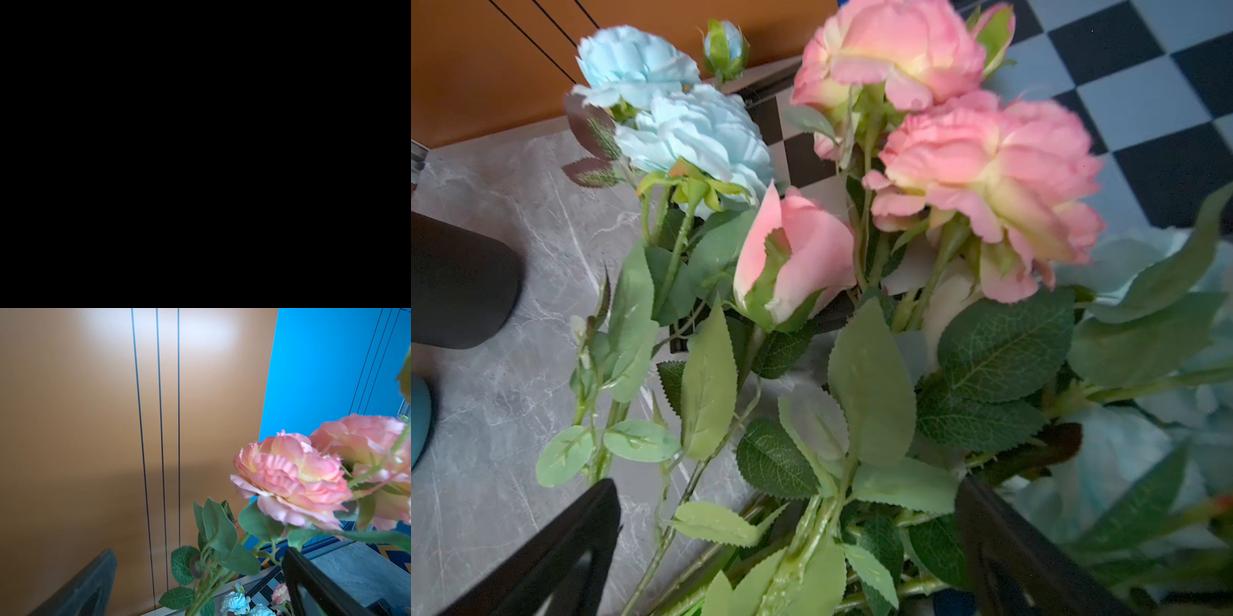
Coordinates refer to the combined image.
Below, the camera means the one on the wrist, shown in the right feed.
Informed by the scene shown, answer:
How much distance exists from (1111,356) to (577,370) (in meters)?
0.214

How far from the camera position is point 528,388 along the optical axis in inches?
10.24

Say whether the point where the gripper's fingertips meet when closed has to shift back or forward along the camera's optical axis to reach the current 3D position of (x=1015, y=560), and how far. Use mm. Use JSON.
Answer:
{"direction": "back", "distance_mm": 18}

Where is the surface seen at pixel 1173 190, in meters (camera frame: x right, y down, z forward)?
(0.141, -0.044, 0.155)

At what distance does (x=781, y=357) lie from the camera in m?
0.170

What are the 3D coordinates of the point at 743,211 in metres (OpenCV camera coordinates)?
(-0.041, -0.047, 0.173)

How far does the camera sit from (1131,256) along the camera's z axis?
5.35 inches

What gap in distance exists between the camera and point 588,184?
183 millimetres

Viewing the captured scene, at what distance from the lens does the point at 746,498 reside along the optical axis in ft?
0.659

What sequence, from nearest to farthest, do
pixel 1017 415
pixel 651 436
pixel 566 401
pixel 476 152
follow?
pixel 1017 415 → pixel 651 436 → pixel 566 401 → pixel 476 152

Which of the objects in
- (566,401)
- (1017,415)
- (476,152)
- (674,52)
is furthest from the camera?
(476,152)

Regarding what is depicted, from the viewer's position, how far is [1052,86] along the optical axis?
0.583 ft

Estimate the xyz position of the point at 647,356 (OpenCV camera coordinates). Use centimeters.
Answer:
(-7.3, 1.9, 13.8)

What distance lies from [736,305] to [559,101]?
0.387 meters

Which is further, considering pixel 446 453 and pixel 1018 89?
pixel 446 453

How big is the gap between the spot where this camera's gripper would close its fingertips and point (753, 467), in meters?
0.065

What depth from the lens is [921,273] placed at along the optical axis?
0.170 metres

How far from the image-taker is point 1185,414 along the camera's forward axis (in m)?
0.133

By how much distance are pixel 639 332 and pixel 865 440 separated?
10.3cm

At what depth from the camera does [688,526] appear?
0.154 metres

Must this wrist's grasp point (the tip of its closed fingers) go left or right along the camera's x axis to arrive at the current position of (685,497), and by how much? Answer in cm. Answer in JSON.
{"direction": "left", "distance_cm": 5.7}

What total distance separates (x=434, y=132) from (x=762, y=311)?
0.593 m

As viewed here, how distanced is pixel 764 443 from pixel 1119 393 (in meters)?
0.135

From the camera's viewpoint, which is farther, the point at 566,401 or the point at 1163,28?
the point at 566,401

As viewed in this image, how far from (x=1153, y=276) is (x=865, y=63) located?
12.2 centimetres

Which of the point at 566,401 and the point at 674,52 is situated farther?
the point at 566,401

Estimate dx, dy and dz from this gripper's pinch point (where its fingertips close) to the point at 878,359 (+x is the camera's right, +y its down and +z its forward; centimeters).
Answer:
(2.7, -3.3, 1.8)
